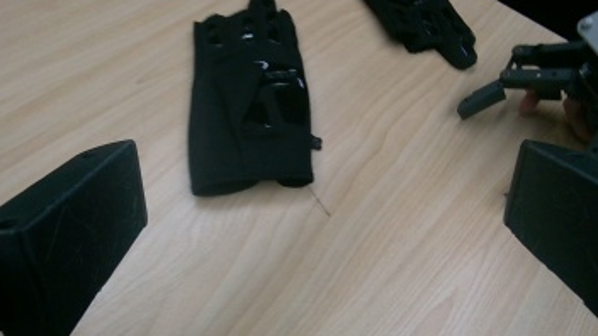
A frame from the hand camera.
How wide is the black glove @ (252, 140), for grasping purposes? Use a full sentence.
Side to side, the width of the black glove @ (252, 140) is about 9.5 centimetres.
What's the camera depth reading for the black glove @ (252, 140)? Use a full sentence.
The camera sees the black glove @ (252, 140) at a depth of 28.1 centimetres.
